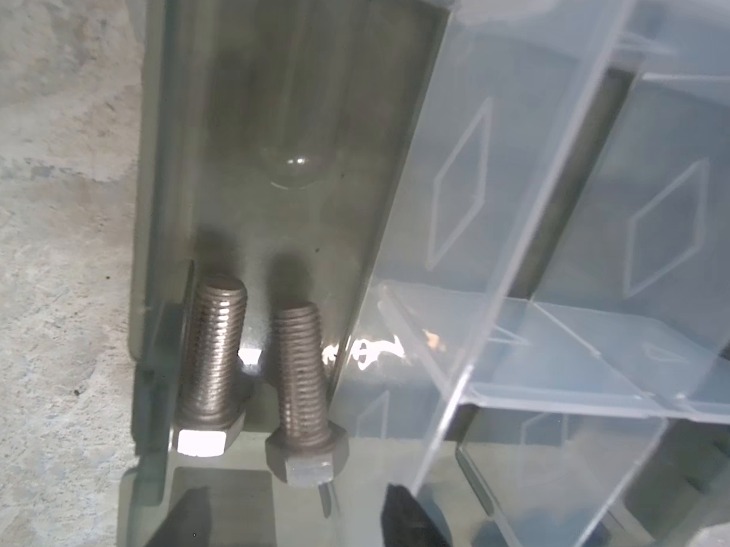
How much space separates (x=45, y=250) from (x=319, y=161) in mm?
83

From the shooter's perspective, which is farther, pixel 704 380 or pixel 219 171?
pixel 704 380

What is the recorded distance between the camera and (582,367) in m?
0.12

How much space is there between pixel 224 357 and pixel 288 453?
35mm

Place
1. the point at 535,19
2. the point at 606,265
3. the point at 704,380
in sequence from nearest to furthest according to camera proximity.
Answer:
the point at 535,19
the point at 704,380
the point at 606,265

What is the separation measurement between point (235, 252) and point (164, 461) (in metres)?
0.06

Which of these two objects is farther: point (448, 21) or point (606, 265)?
point (606, 265)

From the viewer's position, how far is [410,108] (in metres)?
0.12

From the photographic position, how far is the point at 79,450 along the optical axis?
0.13 m

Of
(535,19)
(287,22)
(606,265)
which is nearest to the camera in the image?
(535,19)

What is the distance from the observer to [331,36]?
105 mm

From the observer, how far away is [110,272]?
0.11 m

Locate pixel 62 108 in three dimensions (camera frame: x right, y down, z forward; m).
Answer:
(-0.077, -0.040, 0.092)

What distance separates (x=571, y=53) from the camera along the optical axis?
70mm

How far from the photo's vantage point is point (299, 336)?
125mm

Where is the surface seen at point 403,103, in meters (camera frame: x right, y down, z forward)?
(0.010, -0.045, 0.118)

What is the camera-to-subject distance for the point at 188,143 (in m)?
0.10

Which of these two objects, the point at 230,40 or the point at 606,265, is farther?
the point at 606,265

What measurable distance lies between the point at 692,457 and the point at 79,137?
0.23m

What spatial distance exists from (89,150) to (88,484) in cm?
12.0

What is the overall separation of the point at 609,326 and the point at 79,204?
0.18 m

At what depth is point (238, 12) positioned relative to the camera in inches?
3.77

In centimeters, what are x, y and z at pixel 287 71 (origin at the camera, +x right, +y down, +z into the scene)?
(-2.1, -5.0, 10.5)
